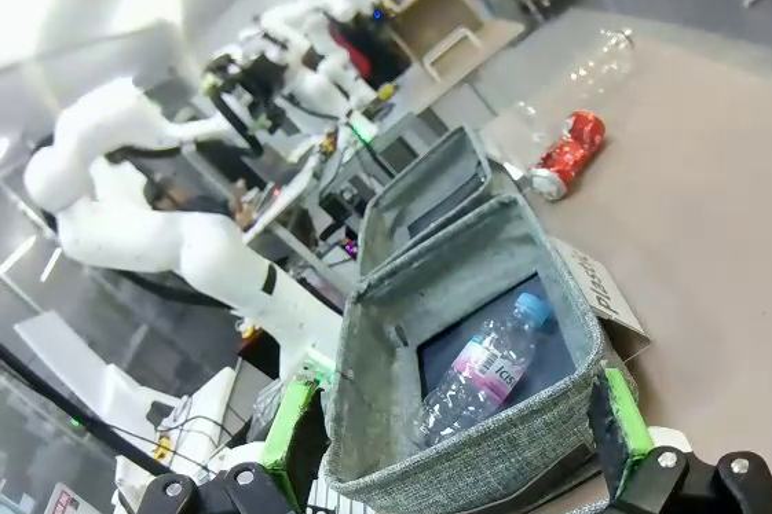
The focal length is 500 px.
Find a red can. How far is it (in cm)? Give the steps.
Location: (571, 153)
Edge pixels: (553, 144), (586, 168)
Apparent size = sqrt((586 - 553)^2 + (168 - 144)^2) = 41 px
Real size: about 5.0 cm
Depth = focal length * real size / apparent size = 500 * 5.0 / 41 = 61.0 cm
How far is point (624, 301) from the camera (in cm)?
41.3
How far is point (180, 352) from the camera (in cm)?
324.3
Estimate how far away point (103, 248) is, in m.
0.740
